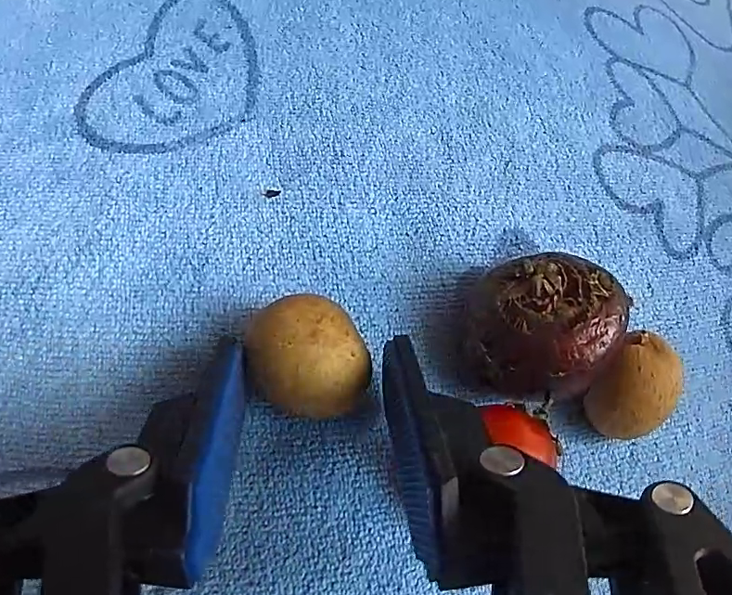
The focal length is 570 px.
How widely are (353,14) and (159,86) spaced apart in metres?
0.084

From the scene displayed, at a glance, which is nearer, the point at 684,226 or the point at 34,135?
the point at 34,135

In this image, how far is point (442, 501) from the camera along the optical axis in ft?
0.260

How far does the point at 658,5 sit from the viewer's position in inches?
10.47

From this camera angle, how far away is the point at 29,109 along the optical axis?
150 millimetres

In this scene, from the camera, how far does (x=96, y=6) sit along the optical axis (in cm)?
17.7

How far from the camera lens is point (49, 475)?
4.22 inches

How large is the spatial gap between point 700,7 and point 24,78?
37.1cm

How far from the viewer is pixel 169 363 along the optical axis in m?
0.127

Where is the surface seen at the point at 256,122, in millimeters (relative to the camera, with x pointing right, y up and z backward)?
(-33, 53, -167)

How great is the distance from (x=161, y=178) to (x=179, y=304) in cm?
4.0

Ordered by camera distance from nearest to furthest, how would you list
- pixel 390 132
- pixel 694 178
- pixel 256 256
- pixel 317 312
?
pixel 317 312 < pixel 256 256 < pixel 390 132 < pixel 694 178

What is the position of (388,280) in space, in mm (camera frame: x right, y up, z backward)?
(6, 4, -150)

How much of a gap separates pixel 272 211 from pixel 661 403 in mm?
114

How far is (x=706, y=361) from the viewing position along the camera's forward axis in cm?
15.7

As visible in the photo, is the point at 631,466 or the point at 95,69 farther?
the point at 95,69

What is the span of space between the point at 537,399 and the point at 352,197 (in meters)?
0.076

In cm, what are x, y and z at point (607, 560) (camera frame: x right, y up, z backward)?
(3.6, -4.0, -7.3)

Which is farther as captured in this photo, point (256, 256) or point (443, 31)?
point (443, 31)

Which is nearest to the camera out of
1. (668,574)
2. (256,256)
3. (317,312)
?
(668,574)

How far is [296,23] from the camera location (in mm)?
193

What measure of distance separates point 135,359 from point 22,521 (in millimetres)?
60

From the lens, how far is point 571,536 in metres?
0.068
